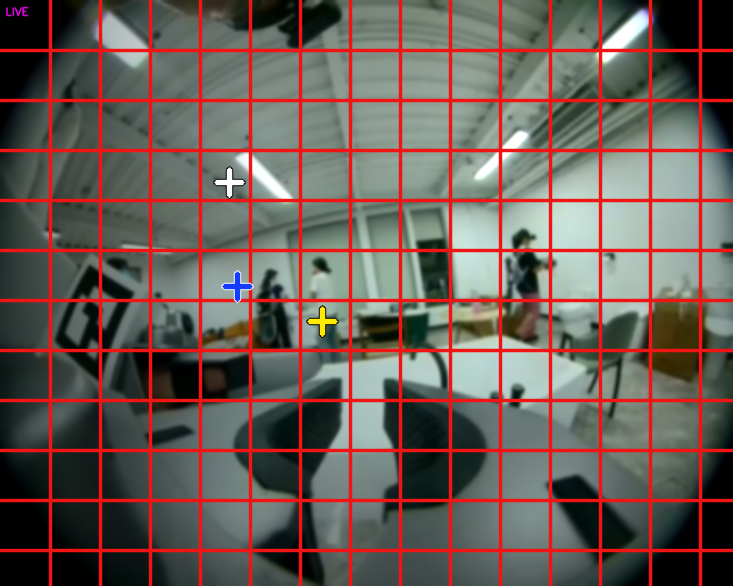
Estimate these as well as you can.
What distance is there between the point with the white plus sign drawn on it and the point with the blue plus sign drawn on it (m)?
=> 2.28
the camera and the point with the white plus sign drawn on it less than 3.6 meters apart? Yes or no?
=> Yes
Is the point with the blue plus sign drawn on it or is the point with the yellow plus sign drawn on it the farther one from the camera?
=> point with the blue plus sign drawn on it
